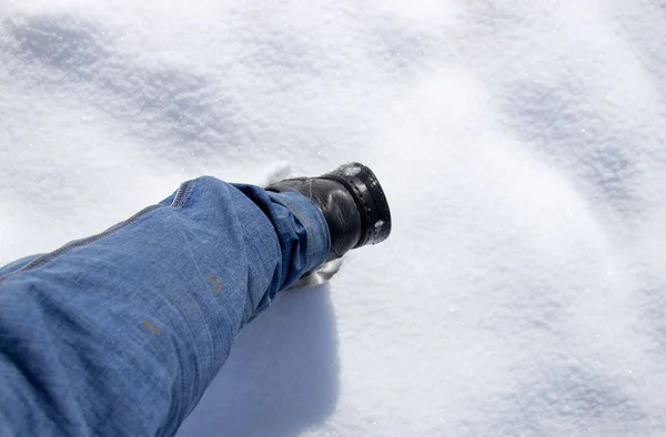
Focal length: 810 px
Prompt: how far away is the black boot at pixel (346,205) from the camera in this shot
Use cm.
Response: 108.8

